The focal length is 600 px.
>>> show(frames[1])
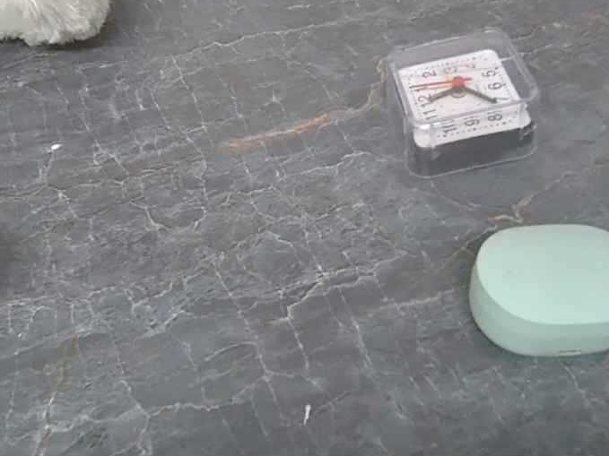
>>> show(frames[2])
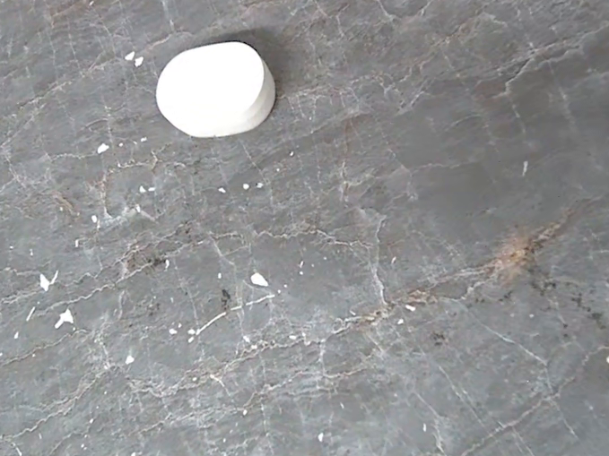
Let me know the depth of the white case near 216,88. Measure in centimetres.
Judging by eye, the white case near 216,88 is 30.1 centimetres from the camera.
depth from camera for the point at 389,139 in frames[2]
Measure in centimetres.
From the lens, the point at 389,139 in frames[2] is about 29.4 centimetres away.
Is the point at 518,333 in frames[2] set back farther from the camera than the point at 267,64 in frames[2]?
no
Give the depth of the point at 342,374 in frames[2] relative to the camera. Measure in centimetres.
The distance between the camera and the point at 342,374 in frames[2] comes out to 27.6 centimetres.
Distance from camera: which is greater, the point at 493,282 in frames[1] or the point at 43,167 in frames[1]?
Of the pair the point at 493,282 in frames[1] and the point at 43,167 in frames[1], the one farther out is the point at 43,167 in frames[1].
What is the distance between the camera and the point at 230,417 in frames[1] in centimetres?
Looking through the camera, the point at 230,417 in frames[1] is about 19.9 centimetres away.
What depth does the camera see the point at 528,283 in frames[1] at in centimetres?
The depth of the point at 528,283 in frames[1] is 20.1 centimetres.
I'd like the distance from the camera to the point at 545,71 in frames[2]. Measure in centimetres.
The depth of the point at 545,71 in frames[2] is 27.7 centimetres.
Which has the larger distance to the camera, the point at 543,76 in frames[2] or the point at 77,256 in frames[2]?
When the point at 543,76 in frames[2] and the point at 77,256 in frames[2] are compared by camera distance, the farther is the point at 77,256 in frames[2].
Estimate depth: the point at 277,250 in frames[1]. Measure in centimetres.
The point at 277,250 in frames[1] has a depth from the camera of 24.5 centimetres.
